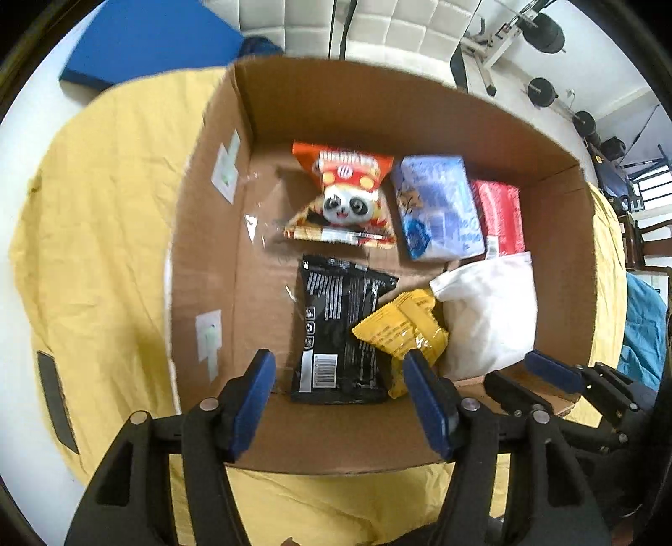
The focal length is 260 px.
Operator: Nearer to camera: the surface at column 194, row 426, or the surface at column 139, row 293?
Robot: surface at column 194, row 426
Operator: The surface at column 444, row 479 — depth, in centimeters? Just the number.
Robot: 23.8
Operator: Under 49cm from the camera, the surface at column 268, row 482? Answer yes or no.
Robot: Yes
